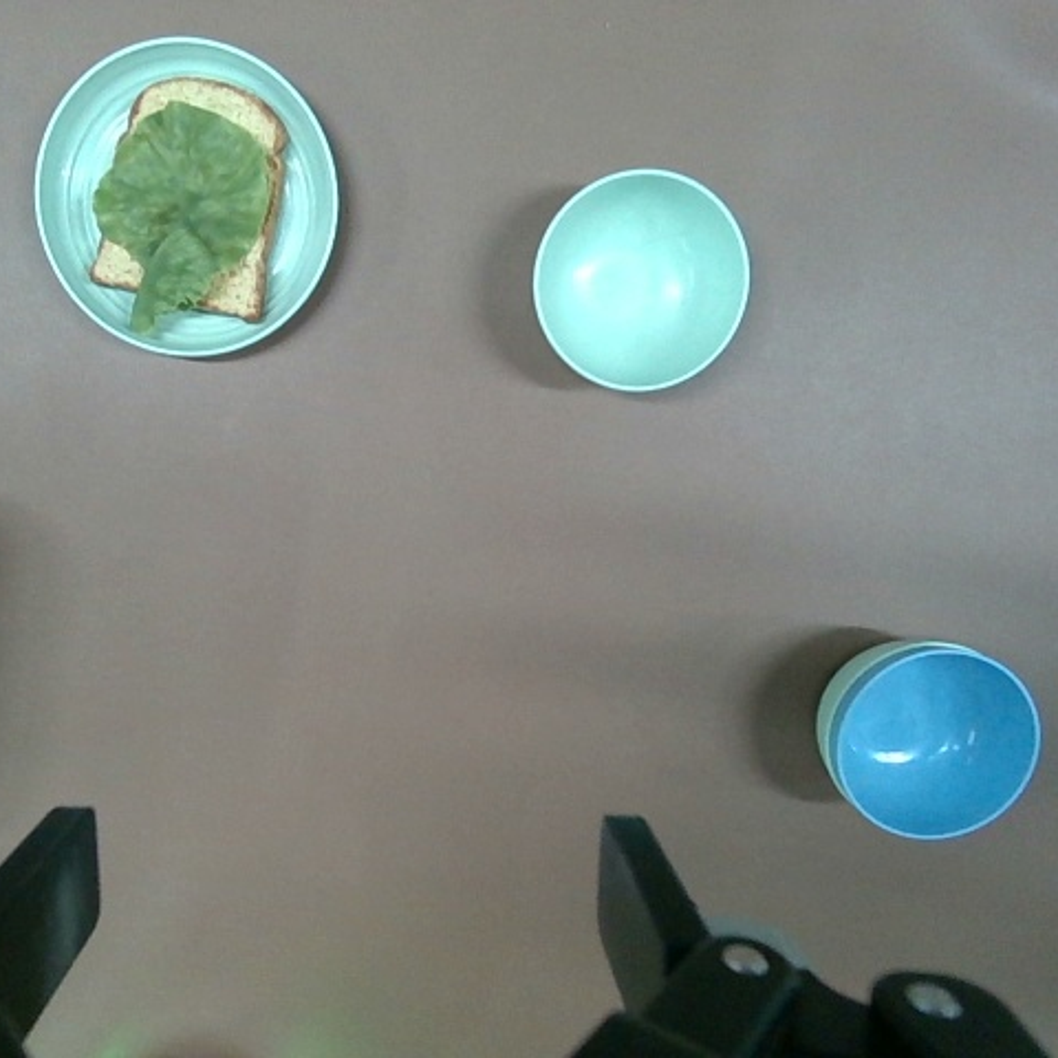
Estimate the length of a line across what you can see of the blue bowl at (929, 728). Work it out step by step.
Physical size ≈ 13.9 cm
Edges: (821, 740), (1039, 740)
Size in the image = 1039 − 821 = 218 px
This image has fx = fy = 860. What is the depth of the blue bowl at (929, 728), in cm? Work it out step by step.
Depth = focal length × physical size ÷ size in the image = 860 × 13.9 ÷ 218 = 54.8 cm
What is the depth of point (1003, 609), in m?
0.62
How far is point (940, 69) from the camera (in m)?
0.56
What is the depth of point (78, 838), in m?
0.14
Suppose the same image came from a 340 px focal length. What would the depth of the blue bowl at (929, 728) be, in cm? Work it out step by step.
Depth = focal length × physical size ÷ size in the image = 340 × 13.9 ÷ 218 = 21.7 cm
